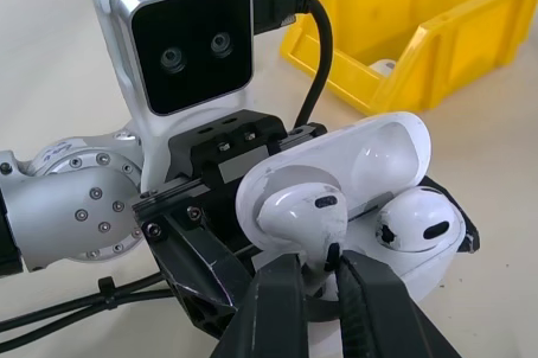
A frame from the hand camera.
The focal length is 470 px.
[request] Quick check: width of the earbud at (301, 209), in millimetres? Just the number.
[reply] 20
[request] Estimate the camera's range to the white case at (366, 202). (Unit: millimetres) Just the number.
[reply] 127
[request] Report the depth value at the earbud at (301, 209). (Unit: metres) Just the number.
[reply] 0.109
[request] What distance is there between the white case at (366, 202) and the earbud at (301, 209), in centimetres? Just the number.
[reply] 2.5
